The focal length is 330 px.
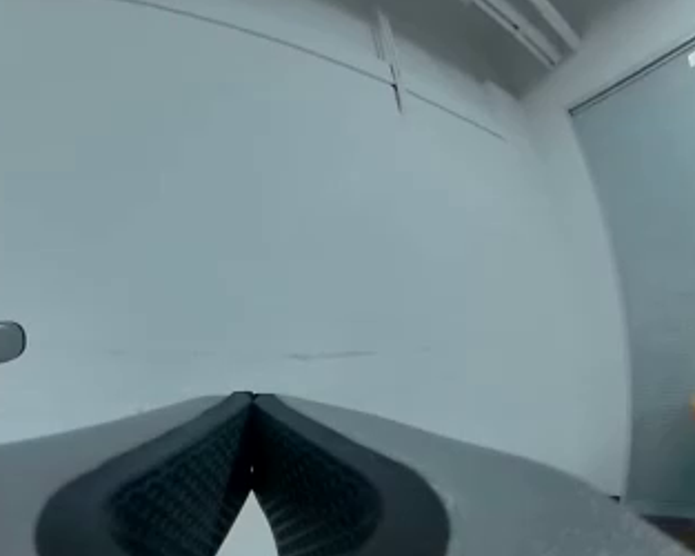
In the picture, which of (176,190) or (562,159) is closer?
(176,190)

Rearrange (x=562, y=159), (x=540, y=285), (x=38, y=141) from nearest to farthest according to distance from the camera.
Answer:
(x=38, y=141) → (x=540, y=285) → (x=562, y=159)

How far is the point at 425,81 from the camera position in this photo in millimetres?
1503

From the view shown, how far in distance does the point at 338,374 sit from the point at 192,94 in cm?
89.5

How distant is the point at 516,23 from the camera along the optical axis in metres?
1.602

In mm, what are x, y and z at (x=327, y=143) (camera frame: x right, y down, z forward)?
(-53, -437, 1048)

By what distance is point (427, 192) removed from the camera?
1.292 m

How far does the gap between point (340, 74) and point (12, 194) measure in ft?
3.824

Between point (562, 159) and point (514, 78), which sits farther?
point (514, 78)

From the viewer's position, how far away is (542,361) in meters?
1.583

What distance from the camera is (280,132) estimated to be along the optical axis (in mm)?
952

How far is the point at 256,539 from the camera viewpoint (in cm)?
67.6

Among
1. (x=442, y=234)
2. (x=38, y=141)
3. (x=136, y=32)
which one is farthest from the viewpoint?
(x=442, y=234)

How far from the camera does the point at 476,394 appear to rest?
124.3 centimetres

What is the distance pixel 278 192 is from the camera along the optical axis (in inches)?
35.83

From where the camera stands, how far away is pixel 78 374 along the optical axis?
547 millimetres

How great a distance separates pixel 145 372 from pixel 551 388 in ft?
5.793

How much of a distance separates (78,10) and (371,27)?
1294 millimetres

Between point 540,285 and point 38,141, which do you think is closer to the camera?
point 38,141

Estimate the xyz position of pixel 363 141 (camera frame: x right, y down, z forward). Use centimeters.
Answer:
(6.9, -47.9, 114.7)

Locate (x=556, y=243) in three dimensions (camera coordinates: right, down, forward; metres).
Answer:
(1.237, -0.174, 1.932)

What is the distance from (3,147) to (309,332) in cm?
91.3

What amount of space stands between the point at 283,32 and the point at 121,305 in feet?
3.613
